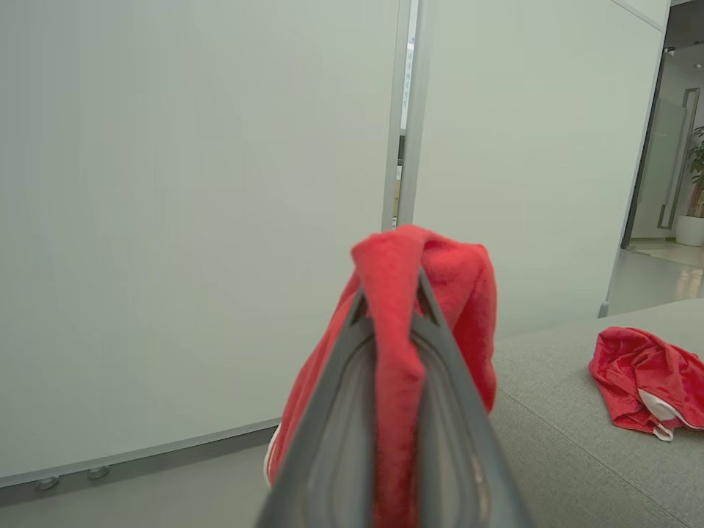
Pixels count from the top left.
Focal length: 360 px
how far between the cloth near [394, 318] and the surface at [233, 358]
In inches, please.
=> 30.2 inches
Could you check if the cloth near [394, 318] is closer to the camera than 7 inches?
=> yes
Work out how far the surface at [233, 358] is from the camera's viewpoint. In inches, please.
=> 30.4 inches
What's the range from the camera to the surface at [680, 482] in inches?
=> 14.2 inches
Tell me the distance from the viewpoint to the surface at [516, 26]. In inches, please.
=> 33.3 inches
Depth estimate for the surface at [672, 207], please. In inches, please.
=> 159.9 inches
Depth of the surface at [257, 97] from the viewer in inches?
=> 26.1 inches
